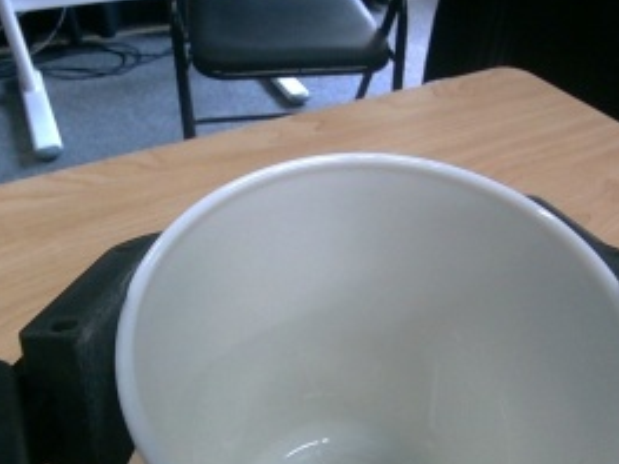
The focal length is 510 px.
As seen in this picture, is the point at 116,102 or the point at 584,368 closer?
the point at 584,368

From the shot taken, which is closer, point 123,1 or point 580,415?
point 580,415

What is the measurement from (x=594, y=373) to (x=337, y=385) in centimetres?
5.4

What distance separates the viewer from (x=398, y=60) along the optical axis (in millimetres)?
960

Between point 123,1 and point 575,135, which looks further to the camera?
point 123,1

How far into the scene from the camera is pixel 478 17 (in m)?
1.244

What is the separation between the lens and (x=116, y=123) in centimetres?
148.8

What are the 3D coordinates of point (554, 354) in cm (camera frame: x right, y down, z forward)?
(3.9, 2.0, 8.0)

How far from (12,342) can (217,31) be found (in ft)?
2.643

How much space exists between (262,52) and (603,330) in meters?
0.885

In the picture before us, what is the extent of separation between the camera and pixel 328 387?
0.367ft

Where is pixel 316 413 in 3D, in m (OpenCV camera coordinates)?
(0.002, 0.041, 0.115)

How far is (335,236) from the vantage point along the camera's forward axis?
0.301ft

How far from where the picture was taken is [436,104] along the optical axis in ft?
1.395

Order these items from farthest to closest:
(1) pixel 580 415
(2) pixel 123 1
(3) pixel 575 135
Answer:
(2) pixel 123 1 → (3) pixel 575 135 → (1) pixel 580 415

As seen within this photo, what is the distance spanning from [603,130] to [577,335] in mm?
396

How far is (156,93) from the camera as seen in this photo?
1.624 meters

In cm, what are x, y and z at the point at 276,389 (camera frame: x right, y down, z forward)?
(-0.7, 3.3, 10.5)

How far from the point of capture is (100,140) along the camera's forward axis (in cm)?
142.5

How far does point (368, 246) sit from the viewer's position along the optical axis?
3.65 inches

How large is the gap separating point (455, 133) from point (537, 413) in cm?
33.8

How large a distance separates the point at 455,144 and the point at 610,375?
0.329 metres

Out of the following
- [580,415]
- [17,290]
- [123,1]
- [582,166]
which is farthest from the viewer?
[123,1]
